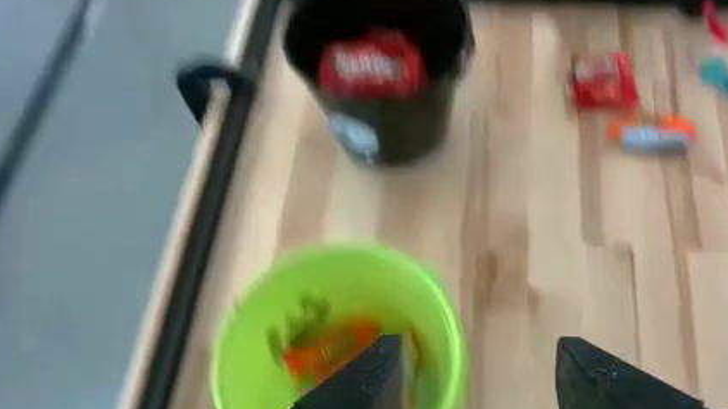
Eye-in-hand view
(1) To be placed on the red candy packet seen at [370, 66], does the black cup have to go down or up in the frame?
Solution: up
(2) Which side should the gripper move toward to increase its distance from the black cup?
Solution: right
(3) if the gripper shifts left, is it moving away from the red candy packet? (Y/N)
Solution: N
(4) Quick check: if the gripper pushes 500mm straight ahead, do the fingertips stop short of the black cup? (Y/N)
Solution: N
